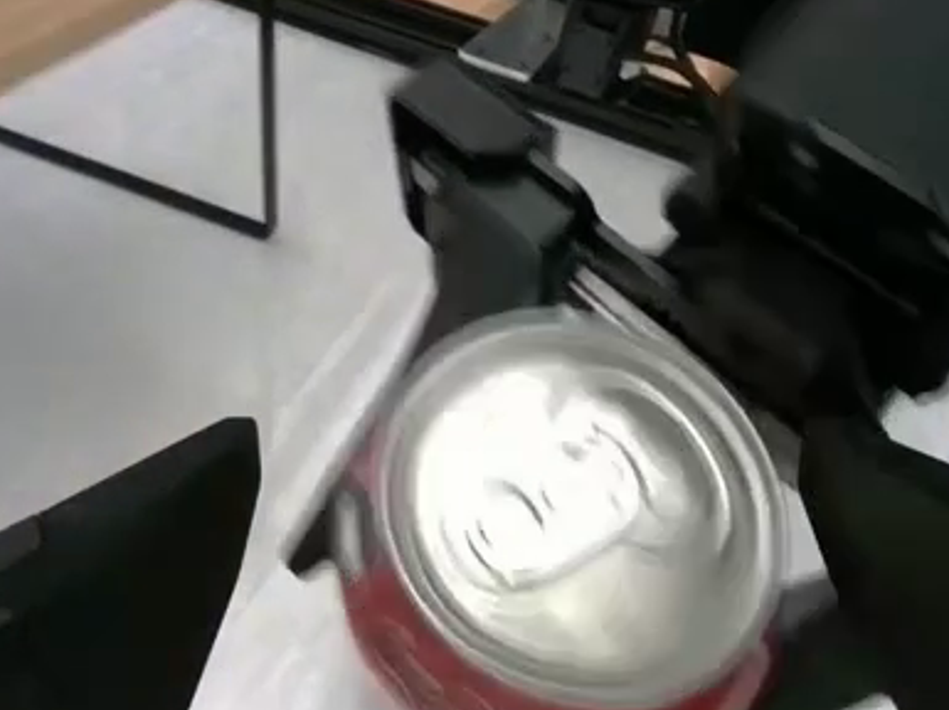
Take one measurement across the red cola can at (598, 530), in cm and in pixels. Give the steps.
True size ~ 6.4 cm
Edge pixels: (333, 530), (782, 530)
Size in the image = 782 - 333 = 449 px
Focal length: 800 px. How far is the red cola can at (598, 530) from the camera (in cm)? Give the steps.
Depth = focal length * true size / size in the image = 800 * 6.4 / 449 = 11.4 cm
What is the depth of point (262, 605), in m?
0.259
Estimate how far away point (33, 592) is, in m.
0.060
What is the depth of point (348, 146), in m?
0.467
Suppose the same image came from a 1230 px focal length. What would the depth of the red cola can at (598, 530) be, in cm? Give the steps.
Depth = focal length * true size / size in the image = 1230 * 6.4 / 449 = 17.5 cm
